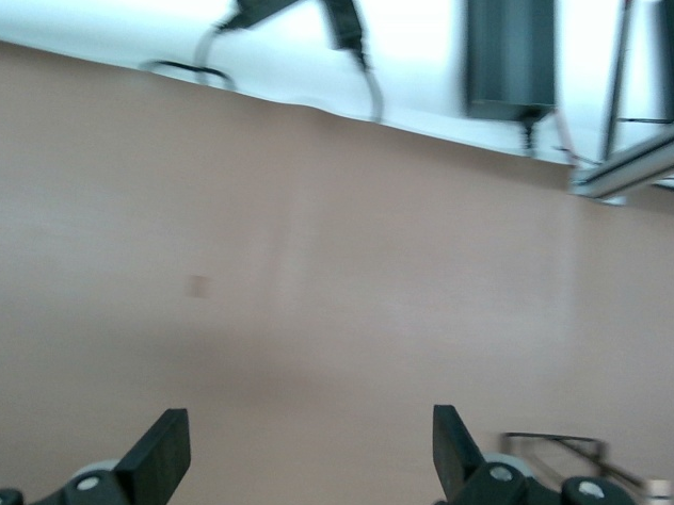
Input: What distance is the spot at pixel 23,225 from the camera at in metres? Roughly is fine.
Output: Roughly 0.56 meters from the viewpoint.
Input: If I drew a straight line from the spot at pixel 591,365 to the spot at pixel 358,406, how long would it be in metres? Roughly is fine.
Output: Estimated: 0.33 meters.
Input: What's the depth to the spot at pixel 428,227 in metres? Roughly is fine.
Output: Its depth is about 0.59 meters.
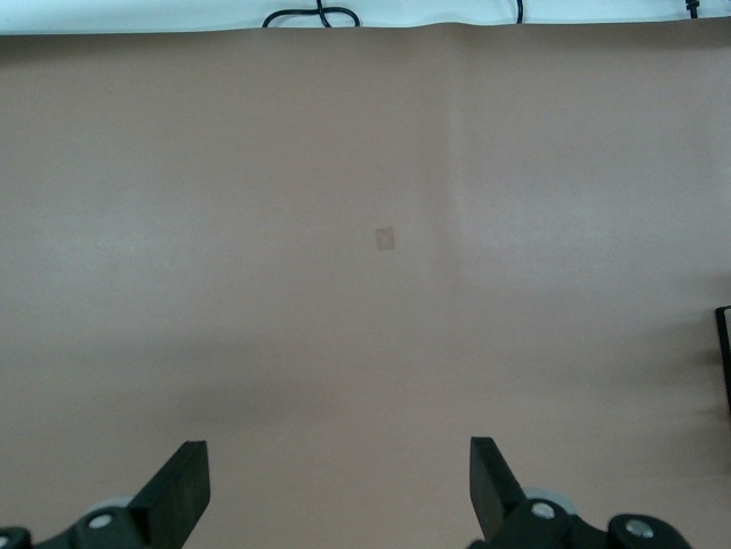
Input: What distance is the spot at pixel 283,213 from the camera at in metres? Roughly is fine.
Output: Roughly 0.59 meters from the viewpoint.
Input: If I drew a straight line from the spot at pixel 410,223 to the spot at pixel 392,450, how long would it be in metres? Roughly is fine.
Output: Estimated: 0.30 meters.
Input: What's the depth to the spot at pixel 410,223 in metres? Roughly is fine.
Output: Its depth is about 0.59 meters.
